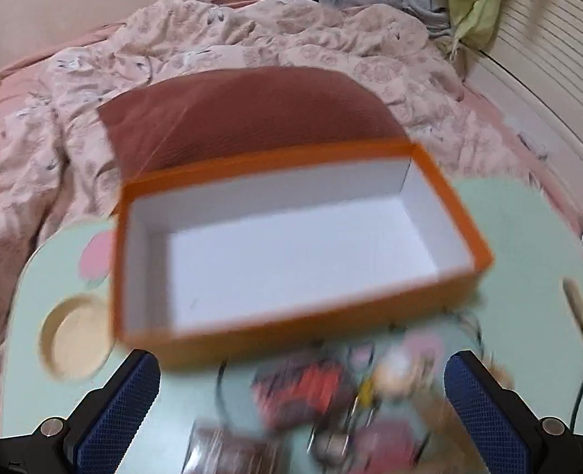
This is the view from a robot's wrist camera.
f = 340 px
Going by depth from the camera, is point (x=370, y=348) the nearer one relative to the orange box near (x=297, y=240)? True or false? True.
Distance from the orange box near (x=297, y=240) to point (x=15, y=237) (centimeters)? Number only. 38.2
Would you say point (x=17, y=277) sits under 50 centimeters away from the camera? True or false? True.
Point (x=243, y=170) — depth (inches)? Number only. 9.8
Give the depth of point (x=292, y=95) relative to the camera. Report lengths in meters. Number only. 0.313
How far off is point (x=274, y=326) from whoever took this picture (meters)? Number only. 0.176
